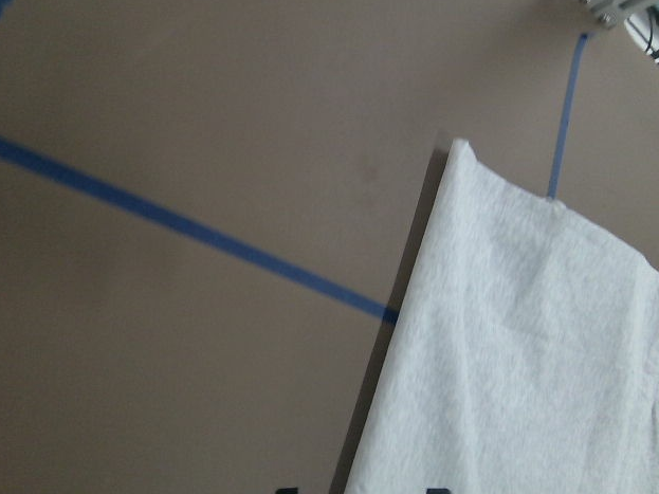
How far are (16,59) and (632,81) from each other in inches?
21.87

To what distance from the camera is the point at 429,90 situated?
365mm

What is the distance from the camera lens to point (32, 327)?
22.2cm

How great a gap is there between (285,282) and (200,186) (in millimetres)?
72

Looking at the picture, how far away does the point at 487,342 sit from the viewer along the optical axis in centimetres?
36.1

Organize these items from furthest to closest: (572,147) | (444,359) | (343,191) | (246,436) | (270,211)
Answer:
(572,147) → (444,359) → (343,191) → (270,211) → (246,436)

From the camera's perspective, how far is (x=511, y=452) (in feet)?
1.201

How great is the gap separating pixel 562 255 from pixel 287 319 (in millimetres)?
263

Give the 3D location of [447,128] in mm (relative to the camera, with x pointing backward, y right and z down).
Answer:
(-371, 89, -89)

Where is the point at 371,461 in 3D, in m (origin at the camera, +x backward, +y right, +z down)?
(-0.303, 0.026, 0.133)

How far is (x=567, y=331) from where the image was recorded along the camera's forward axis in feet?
1.351

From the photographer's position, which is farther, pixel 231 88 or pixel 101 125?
pixel 231 88

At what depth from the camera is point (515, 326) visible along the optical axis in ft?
1.243

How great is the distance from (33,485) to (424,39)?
364mm

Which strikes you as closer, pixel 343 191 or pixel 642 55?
pixel 343 191

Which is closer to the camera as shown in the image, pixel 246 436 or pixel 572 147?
pixel 246 436

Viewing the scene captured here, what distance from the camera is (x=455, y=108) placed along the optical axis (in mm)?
377

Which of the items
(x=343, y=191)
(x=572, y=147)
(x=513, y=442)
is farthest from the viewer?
(x=572, y=147)

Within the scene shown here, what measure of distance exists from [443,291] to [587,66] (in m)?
0.300

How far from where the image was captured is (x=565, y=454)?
1.308 ft

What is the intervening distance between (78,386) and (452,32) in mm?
352

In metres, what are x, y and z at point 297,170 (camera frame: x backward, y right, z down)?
(-0.301, -0.019, -0.046)

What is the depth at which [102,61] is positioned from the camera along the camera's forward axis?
9.85 inches
